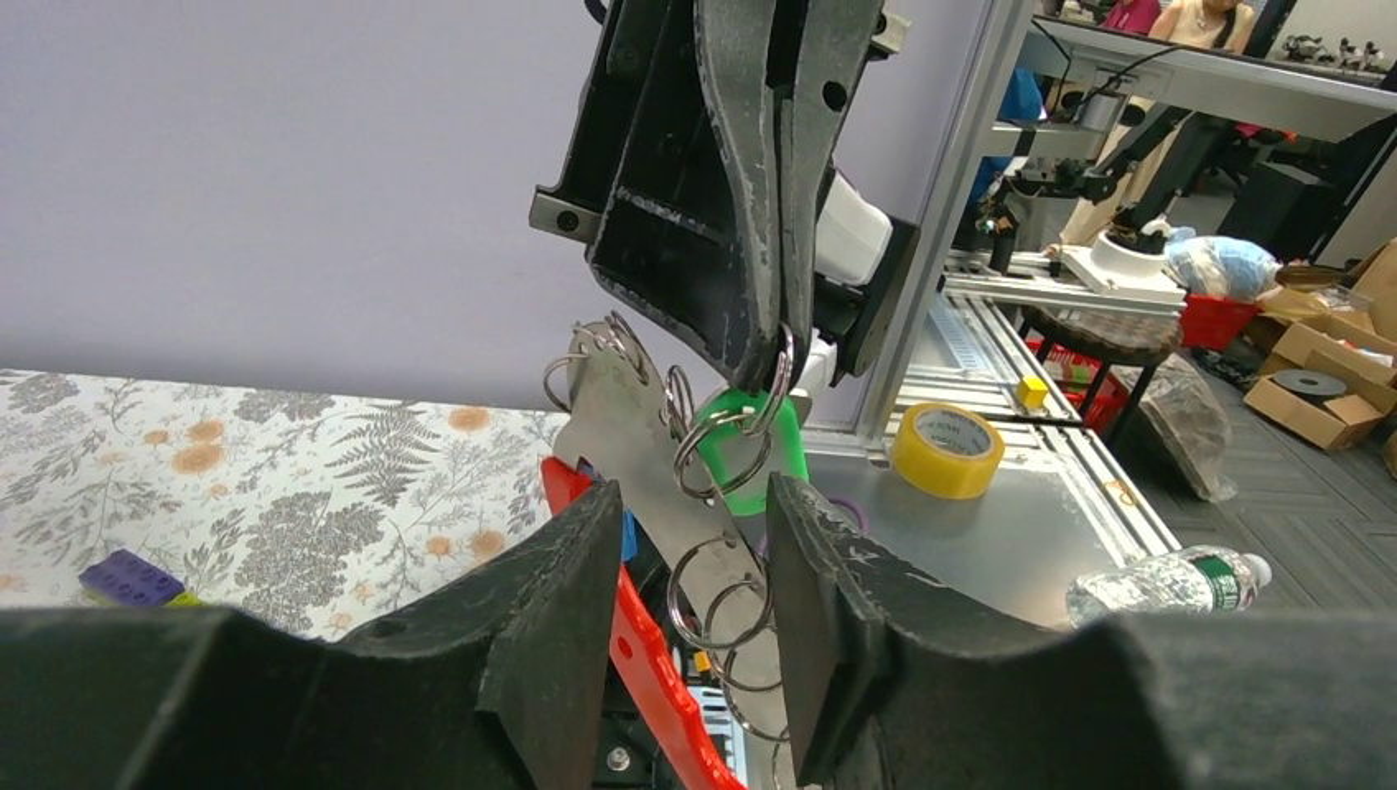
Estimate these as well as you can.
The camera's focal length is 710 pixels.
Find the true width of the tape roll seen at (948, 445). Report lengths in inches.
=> ~4 in
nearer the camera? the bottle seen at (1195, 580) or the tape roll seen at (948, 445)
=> the bottle
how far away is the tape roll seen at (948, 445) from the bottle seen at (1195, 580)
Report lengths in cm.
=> ~25 cm
